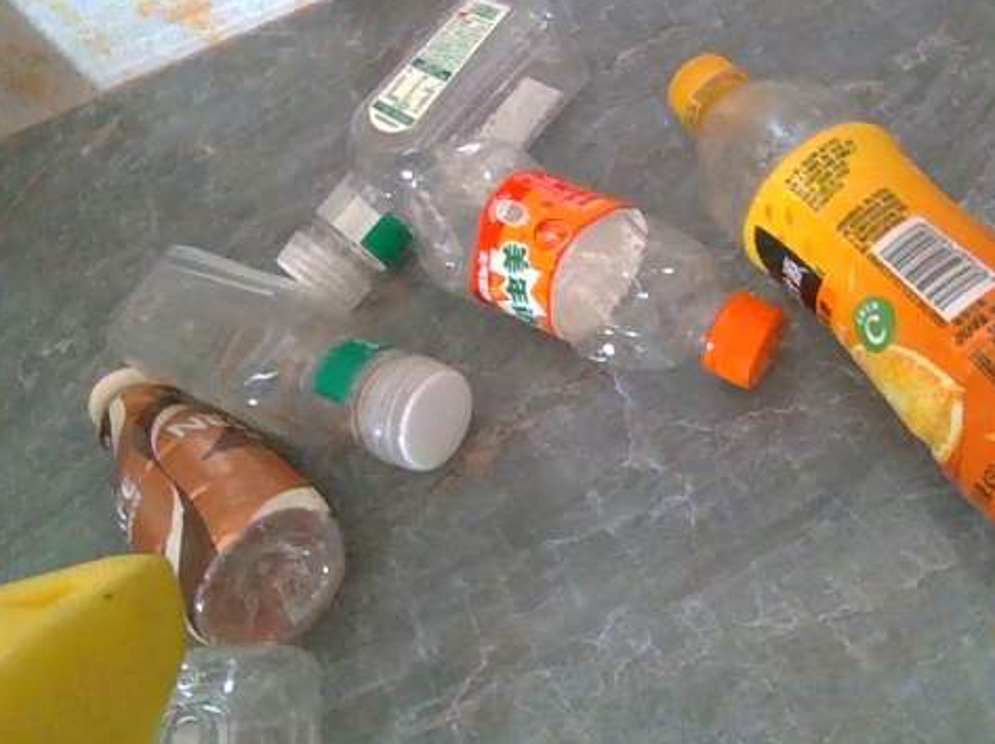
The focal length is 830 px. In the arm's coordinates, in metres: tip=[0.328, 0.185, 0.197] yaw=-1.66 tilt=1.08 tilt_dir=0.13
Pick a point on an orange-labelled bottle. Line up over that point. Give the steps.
Orange-labelled bottle: at (939, 324)
Going straight down, the gripper lands at: (823, 730)
Error right in the image ≈ 0.054 m
Error up in the image ≈ 0.091 m
Image right, in the arm's axes = (cos(yaw), sin(yaw)) = (cos(-1.66), sin(-1.66)) = (-0.089, -0.996)
Image up, in the arm's axes = (-sin(yaw), cos(yaw)) = (0.996, -0.089)
Move = error right * image right + error up * image up = 0.054 * (-0.089, -0.996) + 0.091 * (0.996, -0.089) = (0.086, -0.062) m
Target = tip + move = (0.328, 0.185) + (0.086, -0.062) = (0.414, 0.123) m
Length of the move = sqrt(0.086^2 + (-0.062)^2) = 0.106 m
Lined up before moving (within 0.02 m)? 0.106 >= 0.02, so no
